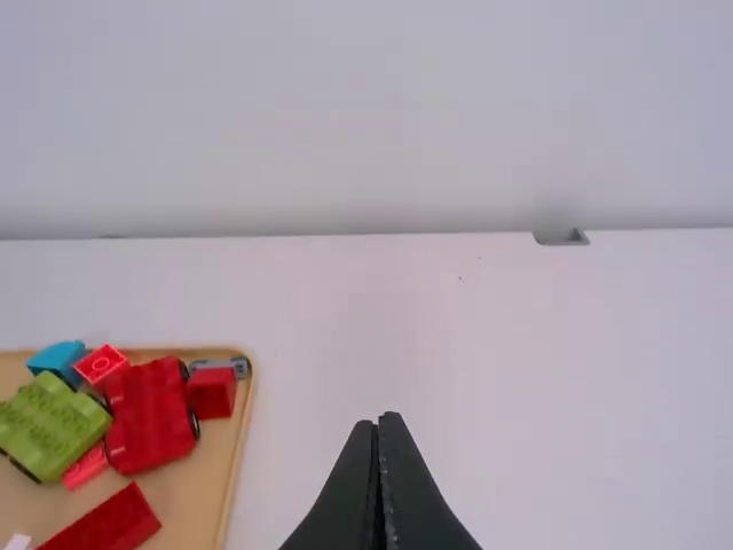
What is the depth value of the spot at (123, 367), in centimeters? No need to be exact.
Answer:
38 cm
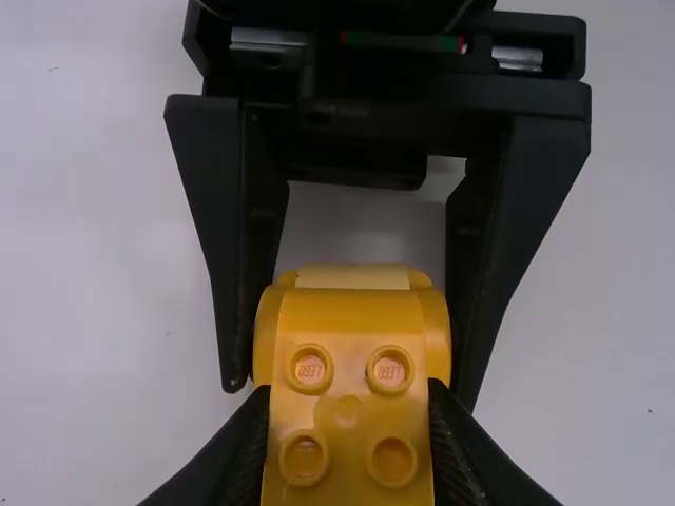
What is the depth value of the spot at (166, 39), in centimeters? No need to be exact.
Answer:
21 cm
